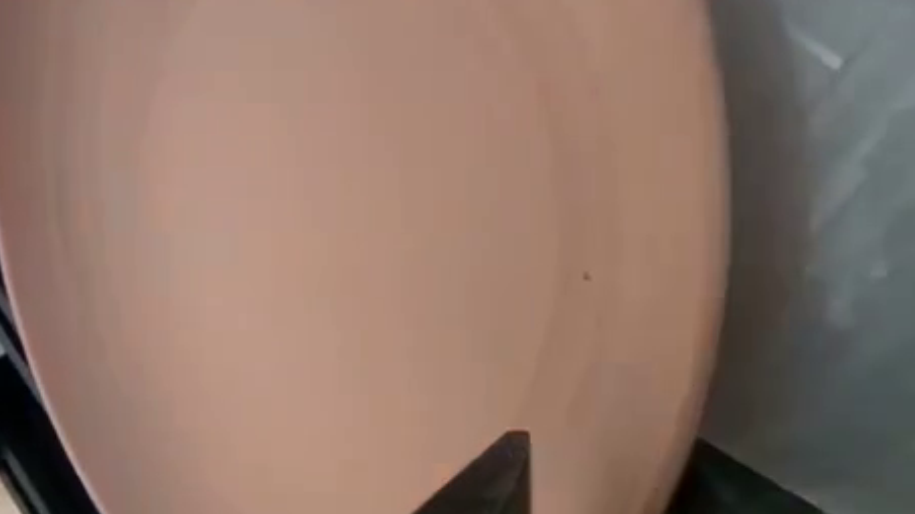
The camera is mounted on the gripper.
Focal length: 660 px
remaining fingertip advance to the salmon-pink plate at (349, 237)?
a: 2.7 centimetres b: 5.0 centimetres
b
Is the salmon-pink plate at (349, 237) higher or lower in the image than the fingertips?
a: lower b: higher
b
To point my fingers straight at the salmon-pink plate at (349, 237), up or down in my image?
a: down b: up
b
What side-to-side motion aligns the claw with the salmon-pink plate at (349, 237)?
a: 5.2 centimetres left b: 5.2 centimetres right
a
